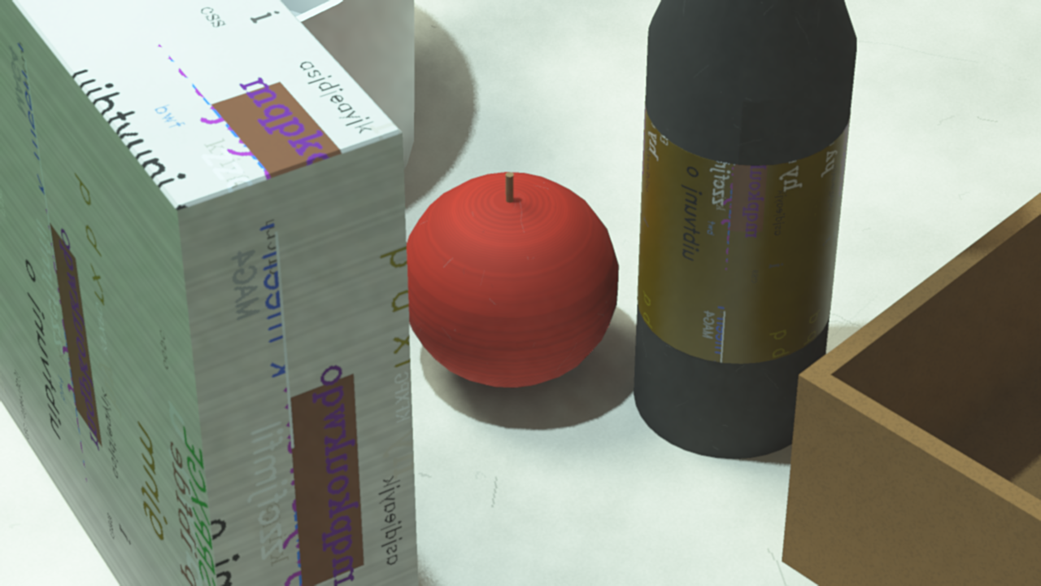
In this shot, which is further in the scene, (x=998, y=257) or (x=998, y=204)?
(x=998, y=204)

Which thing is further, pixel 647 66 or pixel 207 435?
pixel 647 66

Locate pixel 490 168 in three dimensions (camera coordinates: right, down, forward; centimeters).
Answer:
(-1.1, -4.4, 92.9)

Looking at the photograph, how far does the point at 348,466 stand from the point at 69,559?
14.5 centimetres

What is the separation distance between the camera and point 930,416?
0.798 meters

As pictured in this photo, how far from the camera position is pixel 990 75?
38.28 inches

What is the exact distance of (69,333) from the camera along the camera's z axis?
2.377 feet

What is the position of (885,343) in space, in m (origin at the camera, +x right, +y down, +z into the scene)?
(0.105, 0.014, 0.751)

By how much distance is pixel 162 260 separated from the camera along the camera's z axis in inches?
24.40

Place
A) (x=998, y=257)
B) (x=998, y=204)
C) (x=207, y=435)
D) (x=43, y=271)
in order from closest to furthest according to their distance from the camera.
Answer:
(x=207, y=435) < (x=43, y=271) < (x=998, y=257) < (x=998, y=204)

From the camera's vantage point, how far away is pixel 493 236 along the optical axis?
2.631 feet

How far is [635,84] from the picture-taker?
968mm

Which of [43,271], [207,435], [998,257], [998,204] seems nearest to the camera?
[207,435]

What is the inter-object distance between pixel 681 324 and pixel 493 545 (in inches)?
3.44

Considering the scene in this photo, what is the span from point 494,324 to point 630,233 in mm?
114

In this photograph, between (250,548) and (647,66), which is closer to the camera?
(250,548)

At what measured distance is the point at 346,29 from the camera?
2.787ft

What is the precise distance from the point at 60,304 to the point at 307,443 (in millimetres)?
101

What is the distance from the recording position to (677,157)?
0.751 m

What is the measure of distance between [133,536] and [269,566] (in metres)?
0.071

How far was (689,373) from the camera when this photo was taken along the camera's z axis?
0.798m

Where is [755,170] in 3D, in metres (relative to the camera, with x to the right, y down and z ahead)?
(0.066, -0.035, 0.742)

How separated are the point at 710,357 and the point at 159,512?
7.15 inches
